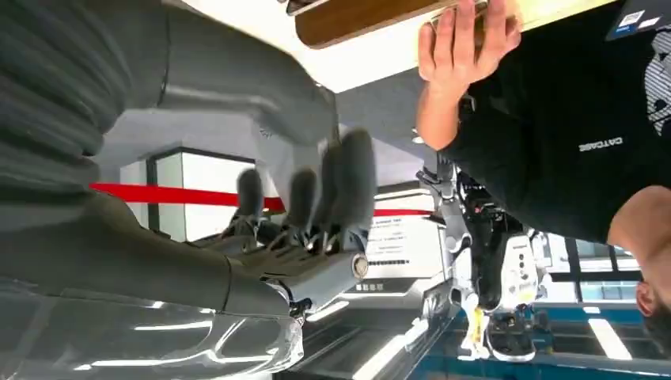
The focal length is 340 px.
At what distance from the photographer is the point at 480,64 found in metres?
0.387

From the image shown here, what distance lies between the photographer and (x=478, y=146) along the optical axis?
0.674m

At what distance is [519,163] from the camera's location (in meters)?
0.691

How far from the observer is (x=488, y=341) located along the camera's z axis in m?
1.817

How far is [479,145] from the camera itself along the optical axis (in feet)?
2.210

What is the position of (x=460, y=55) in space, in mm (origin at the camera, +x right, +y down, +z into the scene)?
(135, -149, 370)

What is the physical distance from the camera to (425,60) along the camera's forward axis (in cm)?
40.5

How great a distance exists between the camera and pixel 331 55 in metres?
0.421

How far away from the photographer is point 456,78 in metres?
0.419

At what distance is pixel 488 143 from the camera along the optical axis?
2.210 feet
